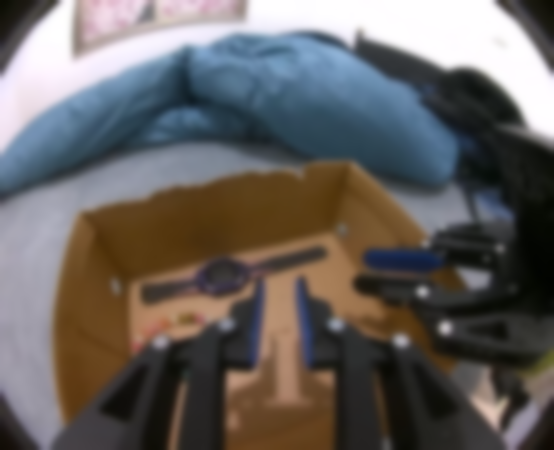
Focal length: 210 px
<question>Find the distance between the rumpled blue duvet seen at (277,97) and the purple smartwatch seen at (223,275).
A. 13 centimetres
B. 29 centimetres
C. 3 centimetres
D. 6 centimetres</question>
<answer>B</answer>
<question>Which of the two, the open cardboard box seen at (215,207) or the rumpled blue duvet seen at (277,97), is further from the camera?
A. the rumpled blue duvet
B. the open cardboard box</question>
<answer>A</answer>
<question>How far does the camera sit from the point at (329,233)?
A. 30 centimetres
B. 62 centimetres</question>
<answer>A</answer>
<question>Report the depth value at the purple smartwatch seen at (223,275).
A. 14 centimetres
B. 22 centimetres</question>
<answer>B</answer>
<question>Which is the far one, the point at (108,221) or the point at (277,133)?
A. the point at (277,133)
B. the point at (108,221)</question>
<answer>A</answer>
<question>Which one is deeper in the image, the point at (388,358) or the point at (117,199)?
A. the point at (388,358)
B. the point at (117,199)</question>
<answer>B</answer>
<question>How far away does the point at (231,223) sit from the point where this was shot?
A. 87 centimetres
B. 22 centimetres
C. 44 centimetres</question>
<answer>B</answer>
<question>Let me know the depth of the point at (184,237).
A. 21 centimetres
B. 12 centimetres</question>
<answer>A</answer>
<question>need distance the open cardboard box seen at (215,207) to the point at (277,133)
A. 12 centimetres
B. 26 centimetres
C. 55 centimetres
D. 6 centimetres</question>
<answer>B</answer>
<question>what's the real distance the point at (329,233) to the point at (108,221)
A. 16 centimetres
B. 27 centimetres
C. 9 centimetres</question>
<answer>B</answer>
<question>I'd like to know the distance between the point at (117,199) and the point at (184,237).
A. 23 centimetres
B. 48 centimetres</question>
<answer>A</answer>
